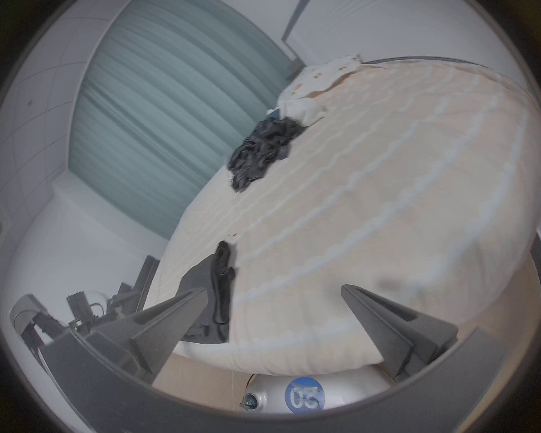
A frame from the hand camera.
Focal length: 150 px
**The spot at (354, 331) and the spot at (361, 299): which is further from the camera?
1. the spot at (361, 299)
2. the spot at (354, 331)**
2.

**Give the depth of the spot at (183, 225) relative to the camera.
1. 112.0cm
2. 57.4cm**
1.

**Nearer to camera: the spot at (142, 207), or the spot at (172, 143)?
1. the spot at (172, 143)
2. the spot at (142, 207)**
1.

